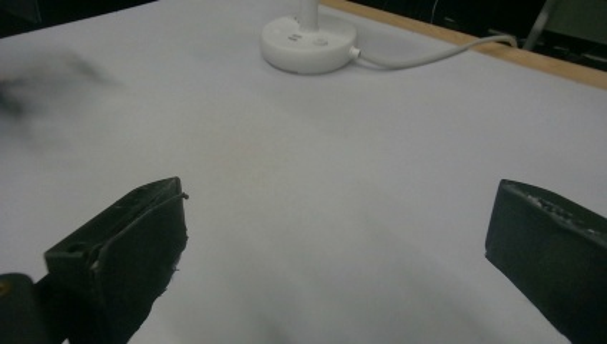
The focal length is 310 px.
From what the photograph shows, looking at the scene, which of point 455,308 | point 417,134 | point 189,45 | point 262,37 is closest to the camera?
point 455,308

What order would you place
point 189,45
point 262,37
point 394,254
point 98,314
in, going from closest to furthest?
point 98,314 → point 394,254 → point 262,37 → point 189,45

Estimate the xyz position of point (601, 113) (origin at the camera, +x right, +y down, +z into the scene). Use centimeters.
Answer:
(28.7, -5.6, 29.6)

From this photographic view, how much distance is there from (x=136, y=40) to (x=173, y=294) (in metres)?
0.381

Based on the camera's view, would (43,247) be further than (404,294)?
Yes

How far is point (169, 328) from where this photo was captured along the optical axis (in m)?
0.165

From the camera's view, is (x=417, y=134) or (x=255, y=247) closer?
(x=255, y=247)

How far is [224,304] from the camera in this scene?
174 mm

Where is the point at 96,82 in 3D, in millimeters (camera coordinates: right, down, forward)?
(-231, -102, 346)

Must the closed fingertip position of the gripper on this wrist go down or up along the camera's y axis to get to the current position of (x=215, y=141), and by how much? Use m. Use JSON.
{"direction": "up", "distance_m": 0.036}

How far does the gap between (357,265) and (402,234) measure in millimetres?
40

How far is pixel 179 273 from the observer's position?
187 millimetres

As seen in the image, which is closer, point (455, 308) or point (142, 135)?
point (455, 308)

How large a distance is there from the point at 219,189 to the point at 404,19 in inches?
18.12

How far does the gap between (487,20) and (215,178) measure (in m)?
1.914

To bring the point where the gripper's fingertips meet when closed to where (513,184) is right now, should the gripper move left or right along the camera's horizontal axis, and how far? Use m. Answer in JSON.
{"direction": "right", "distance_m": 0.045}

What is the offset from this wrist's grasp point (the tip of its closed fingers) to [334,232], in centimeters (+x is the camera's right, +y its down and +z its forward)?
(1.2, 3.2, 9.4)

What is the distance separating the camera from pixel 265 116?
29.9 cm

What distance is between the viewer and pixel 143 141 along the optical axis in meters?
0.275

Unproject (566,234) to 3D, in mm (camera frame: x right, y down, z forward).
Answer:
(56, 13, 65)

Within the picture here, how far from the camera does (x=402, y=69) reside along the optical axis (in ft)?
1.183

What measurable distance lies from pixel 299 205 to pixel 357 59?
23.4 centimetres

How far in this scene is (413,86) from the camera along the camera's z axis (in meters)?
0.335

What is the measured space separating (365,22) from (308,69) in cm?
18.8

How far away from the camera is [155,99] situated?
32.2cm

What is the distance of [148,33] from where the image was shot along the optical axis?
0.439 m

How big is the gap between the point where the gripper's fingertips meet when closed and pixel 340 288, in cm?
9.0
